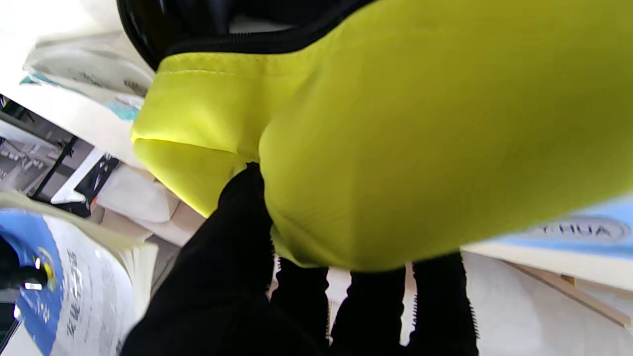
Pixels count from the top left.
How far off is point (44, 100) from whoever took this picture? Its depth is about 25.2 in.
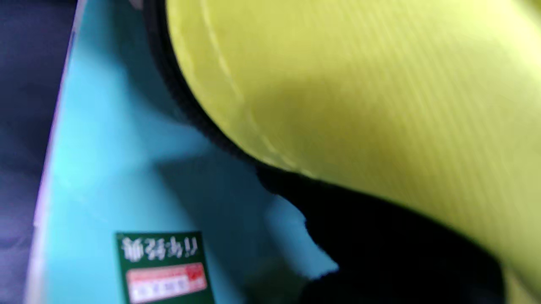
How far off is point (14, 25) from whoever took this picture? Its depth is about 5.4 in.
